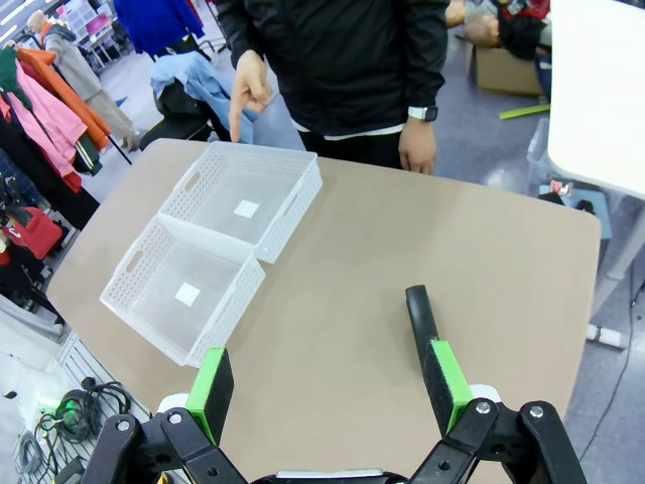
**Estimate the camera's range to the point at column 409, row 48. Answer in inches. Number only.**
23.5

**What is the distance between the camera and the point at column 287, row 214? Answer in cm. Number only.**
62.0

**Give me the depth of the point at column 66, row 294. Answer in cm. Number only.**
79.5

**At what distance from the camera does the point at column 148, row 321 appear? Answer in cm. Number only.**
65.5

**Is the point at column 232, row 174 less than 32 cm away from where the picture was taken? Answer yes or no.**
No.

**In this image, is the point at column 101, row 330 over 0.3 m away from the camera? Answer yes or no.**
Yes.

